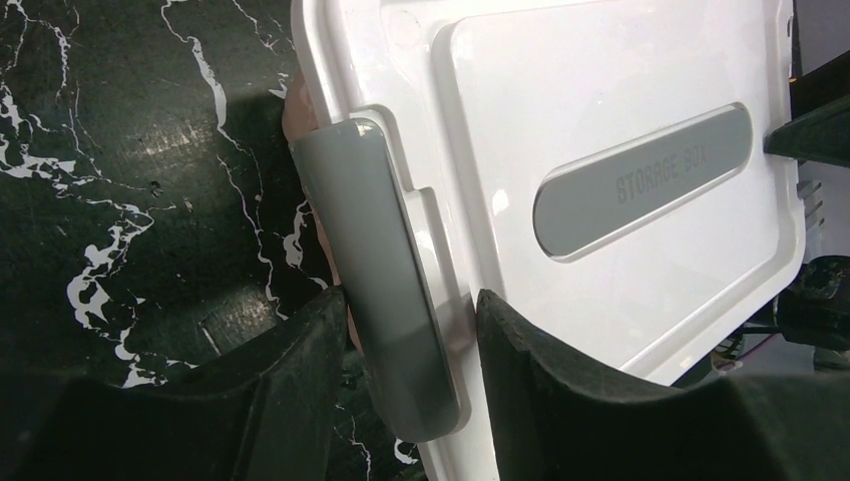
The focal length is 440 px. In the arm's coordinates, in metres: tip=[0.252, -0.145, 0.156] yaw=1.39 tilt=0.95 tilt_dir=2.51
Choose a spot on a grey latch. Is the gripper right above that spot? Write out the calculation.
Grey latch: pixel (386, 261)
Going straight down, the gripper lands at: (410, 296)
Error right in the picture ≈ -0.018 m
Error up in the picture ≈ 0.014 m
Picture right, in the arm's axes = (cos(yaw), sin(yaw)) = (cos(1.39), sin(1.39)) = (0.180, 0.984)
Picture up, in the arm's axes = (-sin(yaw), cos(yaw)) = (-0.984, 0.180)
Move = error right × picture right + error up × picture up = -0.018 × (0.180, 0.984) + 0.014 × (-0.984, 0.180) = (-0.017, -0.015) m
Target = tip + move = (0.252, -0.145) + (-0.017, -0.015) = (0.235, -0.160) m
Length of the move = √((-0.017)² + (-0.015)²) = 0.023 m
Lined up (within 0.02 m)? 0.023 ≥ 0.02, so no
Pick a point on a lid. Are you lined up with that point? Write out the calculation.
Lid: pixel (602, 100)
Going straight down, the gripper lands at: (410, 296)
Error right in the picture ≈ 0.080 m
Error up in the picture ≈ 0.074 m
Picture right, in the arm's axes = (cos(yaw), sin(yaw)) = (cos(1.39), sin(1.39)) = (0.180, 0.984)
Picture up, in the arm's axes = (-sin(yaw), cos(yaw)) = (-0.984, 0.180)
Move = error right × picture right + error up × picture up = 0.080 × (0.180, 0.984) + 0.074 × (-0.984, 0.180) = (-0.058, 0.092) m
Target = tip + move = (0.252, -0.145) + (-0.058, 0.092) = (0.194, -0.053) m
Length of the move = √((-0.058)² + 0.092²) = 0.109 m
Lined up (within 0.02 m)? 0.109 ≥ 0.02, so no
